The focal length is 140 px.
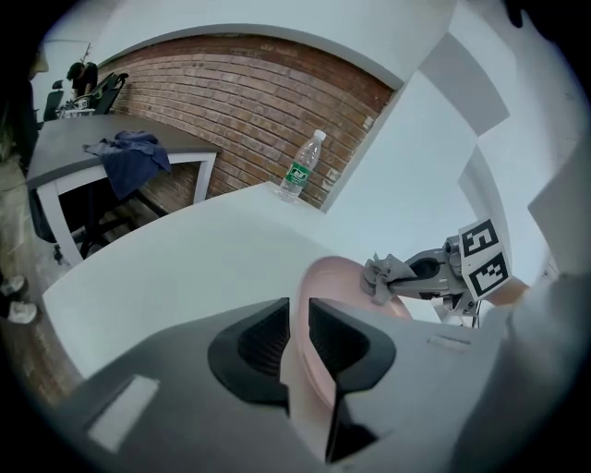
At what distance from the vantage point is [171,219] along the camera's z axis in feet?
0.495

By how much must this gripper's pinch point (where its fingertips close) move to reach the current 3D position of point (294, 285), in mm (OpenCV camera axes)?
(-14, 20, 75)

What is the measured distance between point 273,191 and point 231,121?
552 millimetres

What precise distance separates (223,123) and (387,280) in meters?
0.958

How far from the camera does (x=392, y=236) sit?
0.537 metres

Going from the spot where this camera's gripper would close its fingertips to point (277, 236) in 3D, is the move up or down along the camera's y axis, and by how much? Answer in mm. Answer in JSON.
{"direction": "up", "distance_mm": 45}

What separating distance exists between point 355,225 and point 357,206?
3.19 inches

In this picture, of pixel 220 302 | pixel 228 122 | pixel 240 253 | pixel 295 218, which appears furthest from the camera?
pixel 228 122

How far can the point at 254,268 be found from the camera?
0.569ft

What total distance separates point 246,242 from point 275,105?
0.717 meters

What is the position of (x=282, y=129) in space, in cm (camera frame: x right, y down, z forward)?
(-8.0, -50.3, 58.7)

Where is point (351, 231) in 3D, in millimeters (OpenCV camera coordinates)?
(220, -5, 558)

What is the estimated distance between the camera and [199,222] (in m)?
0.179

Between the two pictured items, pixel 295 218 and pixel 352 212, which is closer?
pixel 295 218

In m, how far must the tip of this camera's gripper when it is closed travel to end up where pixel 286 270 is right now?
0.095

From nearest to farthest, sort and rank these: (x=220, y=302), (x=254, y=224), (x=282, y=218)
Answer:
(x=220, y=302) < (x=254, y=224) < (x=282, y=218)

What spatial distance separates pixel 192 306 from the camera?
9.9 cm

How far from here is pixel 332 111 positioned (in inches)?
20.41

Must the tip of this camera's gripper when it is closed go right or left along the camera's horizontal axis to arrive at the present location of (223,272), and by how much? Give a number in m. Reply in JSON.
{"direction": "left", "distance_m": 0.094}

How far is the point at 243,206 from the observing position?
0.278 metres

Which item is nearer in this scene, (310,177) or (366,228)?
(366,228)

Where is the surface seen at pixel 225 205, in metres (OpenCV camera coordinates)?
(-0.139, -0.052, 0.246)

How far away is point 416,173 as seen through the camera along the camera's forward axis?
41.7 centimetres

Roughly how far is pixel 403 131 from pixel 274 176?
23.91 inches

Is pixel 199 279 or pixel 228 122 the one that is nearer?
pixel 199 279

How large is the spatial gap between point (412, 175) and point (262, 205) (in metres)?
0.554

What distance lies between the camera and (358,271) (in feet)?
0.720
